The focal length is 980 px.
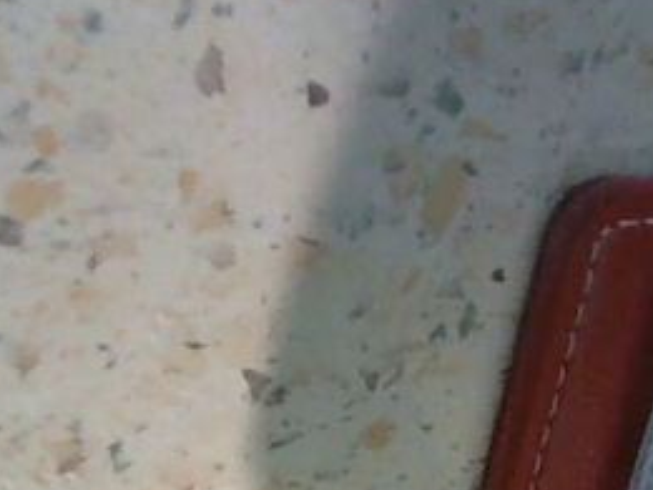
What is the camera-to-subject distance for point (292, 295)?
0.225ft

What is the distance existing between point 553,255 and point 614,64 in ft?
0.051

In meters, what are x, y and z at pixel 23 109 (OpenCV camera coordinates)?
(-0.016, -0.007, 0.056)

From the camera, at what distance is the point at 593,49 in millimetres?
72

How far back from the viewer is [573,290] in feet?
0.252

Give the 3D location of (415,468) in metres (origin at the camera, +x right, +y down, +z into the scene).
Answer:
(0.007, 0.019, 0.081)

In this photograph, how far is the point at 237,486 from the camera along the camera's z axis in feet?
0.239

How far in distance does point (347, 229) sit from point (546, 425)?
2.7cm

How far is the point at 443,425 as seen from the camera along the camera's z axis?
0.080 meters

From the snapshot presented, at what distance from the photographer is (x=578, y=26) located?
0.231 feet

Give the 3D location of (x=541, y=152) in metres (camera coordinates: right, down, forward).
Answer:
(0.016, -0.007, 0.073)

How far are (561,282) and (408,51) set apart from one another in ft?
0.077

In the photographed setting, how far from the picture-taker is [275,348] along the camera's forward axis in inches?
2.74

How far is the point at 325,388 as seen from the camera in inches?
2.87

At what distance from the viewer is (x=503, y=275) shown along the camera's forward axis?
77mm

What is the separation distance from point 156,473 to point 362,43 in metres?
0.032
